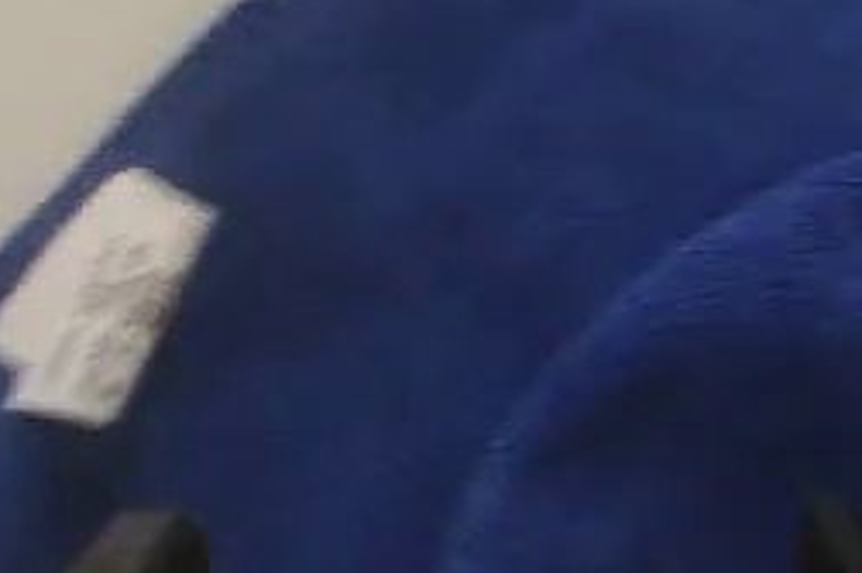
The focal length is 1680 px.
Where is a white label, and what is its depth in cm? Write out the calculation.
Position in the image: (97, 303)
Opposite edges: (26, 417), (156, 175)
Apparent size = √((156 − 26)² + (417 − 175)²) = 275 px
True size ≈ 3.3 cm
Depth = focal length × true size / apparent size = 1680 × 3.3 / 275 = 20.2 cm
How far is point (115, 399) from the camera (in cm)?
20.1
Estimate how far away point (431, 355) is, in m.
0.211
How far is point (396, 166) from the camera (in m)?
0.213
